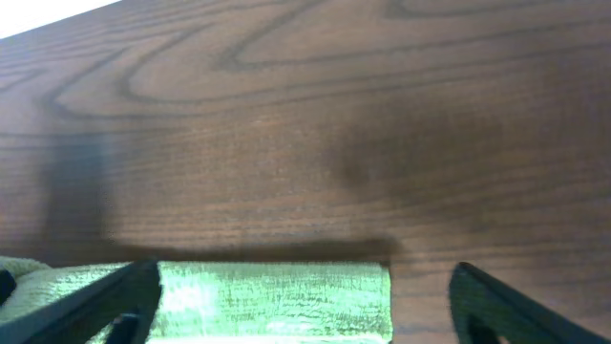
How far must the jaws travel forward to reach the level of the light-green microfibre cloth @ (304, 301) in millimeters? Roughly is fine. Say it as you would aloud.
Fifty-three millimetres
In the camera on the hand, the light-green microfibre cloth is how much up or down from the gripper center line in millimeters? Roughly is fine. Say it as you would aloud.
Down sixty-five millimetres
